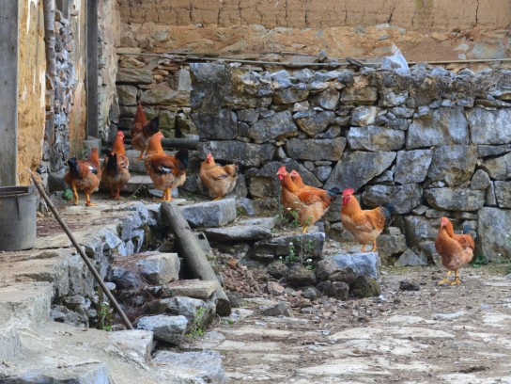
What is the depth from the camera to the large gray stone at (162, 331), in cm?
1094.2
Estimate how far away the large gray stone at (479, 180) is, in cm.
1972.1
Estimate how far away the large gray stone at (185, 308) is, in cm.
1193.1
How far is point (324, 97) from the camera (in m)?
19.54
